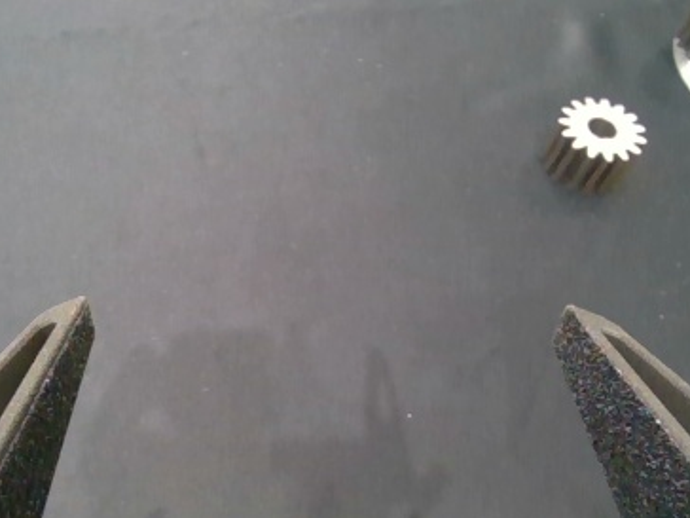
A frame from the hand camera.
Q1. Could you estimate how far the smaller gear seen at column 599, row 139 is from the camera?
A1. 11.8 inches

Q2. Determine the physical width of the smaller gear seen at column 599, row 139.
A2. 1.5 inches

